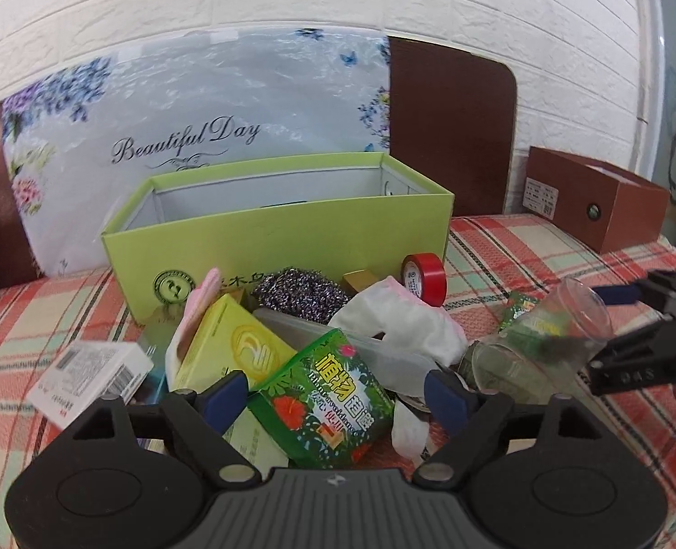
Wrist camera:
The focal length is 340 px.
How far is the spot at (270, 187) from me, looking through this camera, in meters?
0.377 m
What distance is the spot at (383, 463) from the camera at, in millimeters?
161 mm
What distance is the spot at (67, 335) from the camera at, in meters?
0.235 m
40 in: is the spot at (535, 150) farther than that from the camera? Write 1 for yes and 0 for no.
0
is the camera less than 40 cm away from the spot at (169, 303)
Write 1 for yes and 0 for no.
1
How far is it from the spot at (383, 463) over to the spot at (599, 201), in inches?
17.4 in
